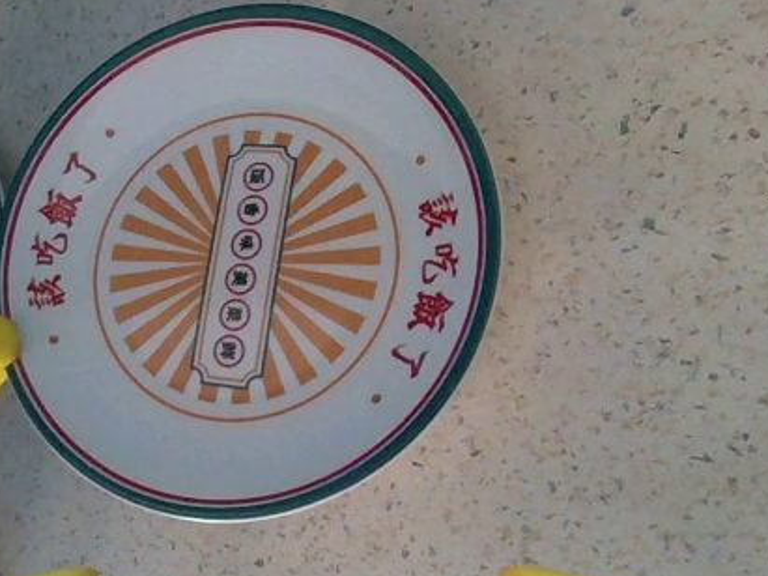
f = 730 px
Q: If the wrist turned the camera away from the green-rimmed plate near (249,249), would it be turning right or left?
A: right
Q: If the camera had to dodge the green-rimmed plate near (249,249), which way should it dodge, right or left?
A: right
